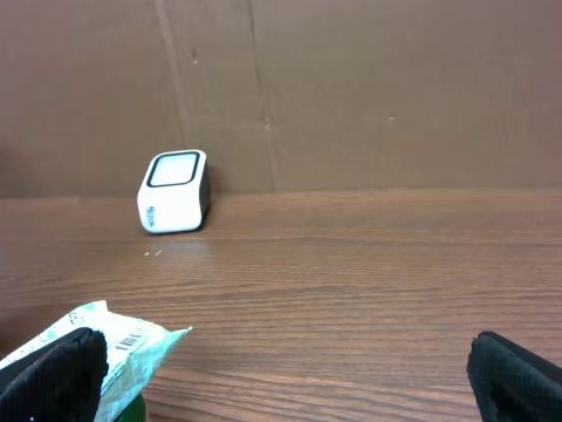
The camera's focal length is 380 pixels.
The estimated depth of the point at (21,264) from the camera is 53 centimetres.
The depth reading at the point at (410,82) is 53 centimetres.
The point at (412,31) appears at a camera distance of 50 centimetres.
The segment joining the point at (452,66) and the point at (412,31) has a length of 7 centimetres.
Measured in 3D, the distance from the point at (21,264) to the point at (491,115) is 69 centimetres.
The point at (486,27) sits 48 centimetres from the camera.
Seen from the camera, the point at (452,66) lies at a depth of 51 centimetres.
